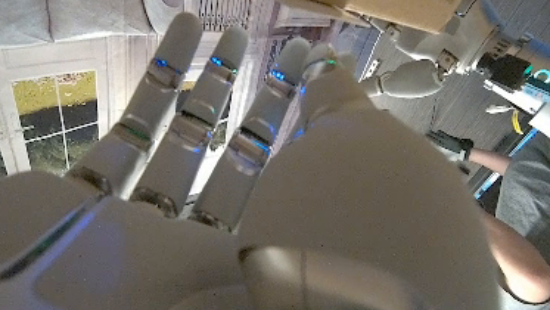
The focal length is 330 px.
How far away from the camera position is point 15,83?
56.5cm

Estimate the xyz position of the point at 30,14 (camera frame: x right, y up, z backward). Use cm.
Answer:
(-41.2, 21.9, -52.1)

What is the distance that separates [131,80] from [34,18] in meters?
0.221

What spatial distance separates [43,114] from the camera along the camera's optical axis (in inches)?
24.85

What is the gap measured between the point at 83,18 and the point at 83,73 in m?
0.105

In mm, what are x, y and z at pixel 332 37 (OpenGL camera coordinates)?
(170, 328, -989)

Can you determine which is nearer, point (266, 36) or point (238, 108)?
point (266, 36)

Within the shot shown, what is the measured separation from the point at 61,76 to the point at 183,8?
27.7 cm

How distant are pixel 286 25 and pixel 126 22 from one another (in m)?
0.406

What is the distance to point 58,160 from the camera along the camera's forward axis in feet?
2.323

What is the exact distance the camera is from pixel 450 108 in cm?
194.3

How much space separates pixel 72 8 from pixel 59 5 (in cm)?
2.2

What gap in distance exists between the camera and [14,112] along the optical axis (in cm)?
59.1

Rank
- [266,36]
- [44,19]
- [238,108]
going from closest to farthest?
[44,19] < [266,36] < [238,108]

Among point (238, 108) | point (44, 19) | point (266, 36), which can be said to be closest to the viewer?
point (44, 19)

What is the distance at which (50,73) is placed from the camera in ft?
1.960

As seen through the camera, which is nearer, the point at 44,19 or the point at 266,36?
the point at 44,19

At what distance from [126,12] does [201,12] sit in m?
0.159

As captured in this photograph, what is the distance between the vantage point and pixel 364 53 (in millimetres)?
1119

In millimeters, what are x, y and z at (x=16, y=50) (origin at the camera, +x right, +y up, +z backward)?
(-449, 167, -540)

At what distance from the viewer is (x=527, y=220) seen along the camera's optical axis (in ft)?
3.958

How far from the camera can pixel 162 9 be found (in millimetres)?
664
